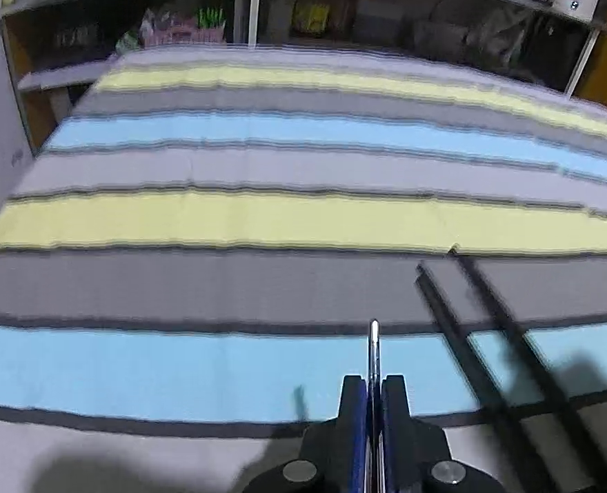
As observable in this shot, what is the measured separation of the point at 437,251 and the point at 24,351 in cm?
24.3

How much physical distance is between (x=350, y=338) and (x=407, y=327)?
1.22 inches

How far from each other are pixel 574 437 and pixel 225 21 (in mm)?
1131

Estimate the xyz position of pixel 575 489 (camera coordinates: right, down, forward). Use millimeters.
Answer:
(126, 116, 146)

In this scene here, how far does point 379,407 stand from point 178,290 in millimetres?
137

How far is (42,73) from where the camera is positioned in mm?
1025

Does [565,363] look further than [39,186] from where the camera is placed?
No

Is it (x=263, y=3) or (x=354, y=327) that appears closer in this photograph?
(x=354, y=327)

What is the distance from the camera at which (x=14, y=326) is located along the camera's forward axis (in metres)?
0.192

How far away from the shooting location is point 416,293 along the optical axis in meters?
0.224

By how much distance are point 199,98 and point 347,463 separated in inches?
13.59

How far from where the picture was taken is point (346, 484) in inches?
2.86

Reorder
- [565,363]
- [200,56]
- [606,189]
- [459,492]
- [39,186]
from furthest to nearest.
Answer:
1. [200,56]
2. [606,189]
3. [39,186]
4. [565,363]
5. [459,492]

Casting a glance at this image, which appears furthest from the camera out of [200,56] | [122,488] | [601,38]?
[601,38]

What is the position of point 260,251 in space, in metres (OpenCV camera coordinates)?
(-0.024, 0.003, 0.238)

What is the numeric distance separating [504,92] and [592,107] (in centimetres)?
16.4

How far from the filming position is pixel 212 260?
0.231m

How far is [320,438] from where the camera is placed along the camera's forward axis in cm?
9.0

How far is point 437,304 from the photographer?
0.720 feet

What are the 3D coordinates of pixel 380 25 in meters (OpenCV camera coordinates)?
(0.231, -0.756, 1.284)

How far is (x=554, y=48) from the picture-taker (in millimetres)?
1236

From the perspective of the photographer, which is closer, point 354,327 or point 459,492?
point 459,492

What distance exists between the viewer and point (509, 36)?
1.273m
